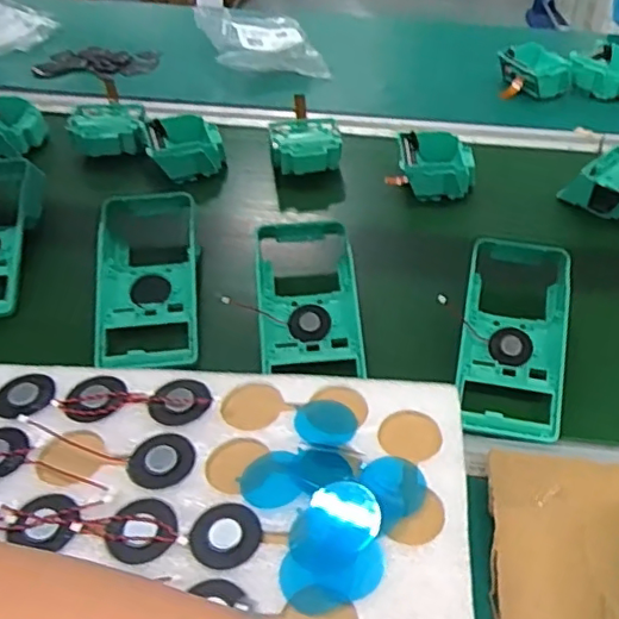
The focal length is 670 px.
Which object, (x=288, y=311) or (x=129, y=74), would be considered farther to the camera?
(x=129, y=74)

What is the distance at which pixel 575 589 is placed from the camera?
39.9 cm

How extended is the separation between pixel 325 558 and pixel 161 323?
313mm

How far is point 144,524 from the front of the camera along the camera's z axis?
1.080 feet

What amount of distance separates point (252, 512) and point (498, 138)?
604 mm

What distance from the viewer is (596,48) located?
884 millimetres

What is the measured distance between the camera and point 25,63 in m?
0.977

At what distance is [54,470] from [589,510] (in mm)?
335

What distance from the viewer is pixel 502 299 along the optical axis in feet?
1.932

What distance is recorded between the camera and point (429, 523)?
1.059ft

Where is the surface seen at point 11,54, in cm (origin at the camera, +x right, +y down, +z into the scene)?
(-41.2, -35.3, 98.5)

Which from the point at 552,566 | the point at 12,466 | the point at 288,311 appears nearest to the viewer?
the point at 12,466

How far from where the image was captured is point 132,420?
1.230 ft

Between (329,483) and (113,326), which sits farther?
(113,326)

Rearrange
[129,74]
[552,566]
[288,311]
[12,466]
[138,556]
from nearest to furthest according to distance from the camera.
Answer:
[138,556] → [12,466] → [552,566] → [288,311] → [129,74]

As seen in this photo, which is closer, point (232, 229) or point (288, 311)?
point (288, 311)

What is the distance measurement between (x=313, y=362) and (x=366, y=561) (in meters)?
0.238

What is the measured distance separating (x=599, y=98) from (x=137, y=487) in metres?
0.776

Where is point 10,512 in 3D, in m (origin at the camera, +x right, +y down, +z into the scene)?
(-0.147, 0.102, 0.338)

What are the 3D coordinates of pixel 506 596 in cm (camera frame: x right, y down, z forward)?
(12.2, 17.8, 39.5)

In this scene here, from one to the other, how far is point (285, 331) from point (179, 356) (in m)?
0.088

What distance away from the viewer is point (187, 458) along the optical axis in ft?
1.160

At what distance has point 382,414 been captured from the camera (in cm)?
37.0
